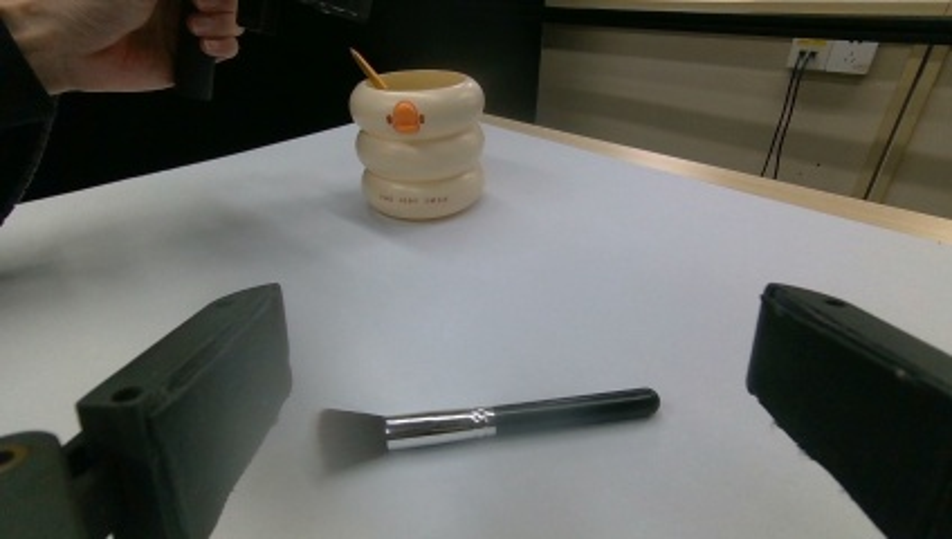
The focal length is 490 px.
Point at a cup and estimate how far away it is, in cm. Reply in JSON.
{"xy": [418, 117], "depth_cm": 33.1}
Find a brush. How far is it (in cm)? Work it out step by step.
Position in the image: (358, 434)
Endpoints: (322, 438), (647, 417)
Size in the image = √((647 - 322)² + (438 - 417)²) = 326 px
Real size ≈ 14.1 cm
Depth = focal length × real size / size in the image = 490 × 14.1 / 326 = 21.2 cm
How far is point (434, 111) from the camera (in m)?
0.333
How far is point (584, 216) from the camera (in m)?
0.378
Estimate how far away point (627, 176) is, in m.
0.445
